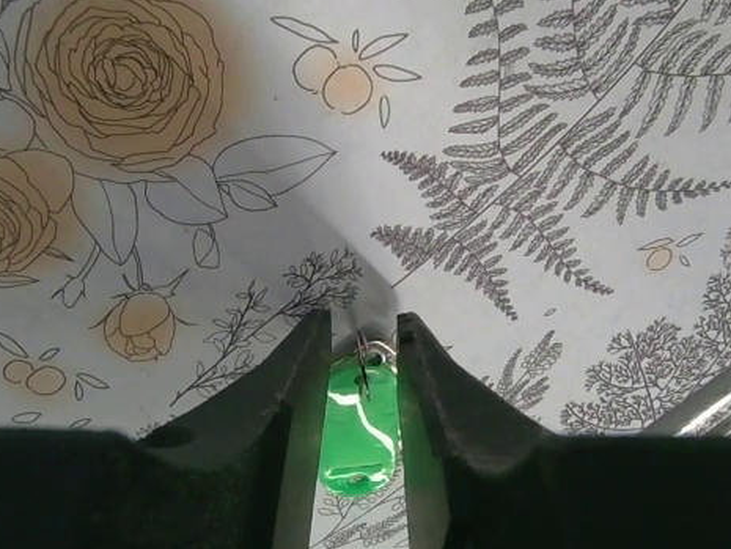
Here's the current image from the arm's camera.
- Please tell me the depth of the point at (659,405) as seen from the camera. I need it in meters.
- That's 0.196 meters.
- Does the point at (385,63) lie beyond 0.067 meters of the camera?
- Yes
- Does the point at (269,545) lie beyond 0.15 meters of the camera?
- No
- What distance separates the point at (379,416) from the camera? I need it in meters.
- Close to 0.167 meters.
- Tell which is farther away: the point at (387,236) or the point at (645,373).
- The point at (645,373) is the more distant one.
